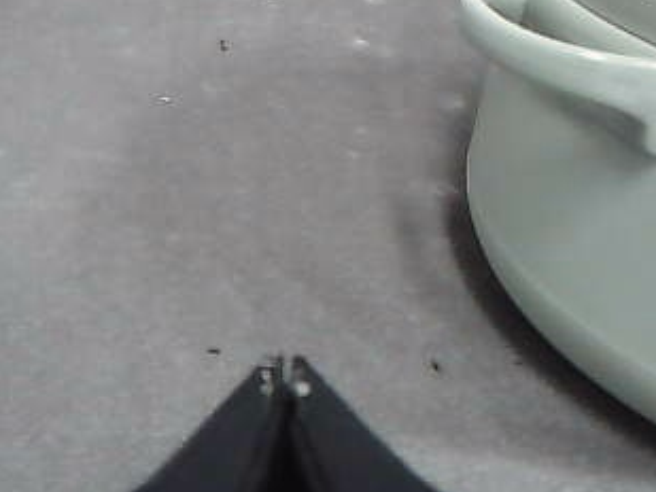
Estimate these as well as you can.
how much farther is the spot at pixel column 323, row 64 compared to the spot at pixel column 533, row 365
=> 6.9 inches.
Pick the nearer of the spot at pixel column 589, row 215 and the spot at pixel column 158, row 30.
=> The spot at pixel column 589, row 215.
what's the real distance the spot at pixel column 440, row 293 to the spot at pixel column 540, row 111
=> 3.6 inches.
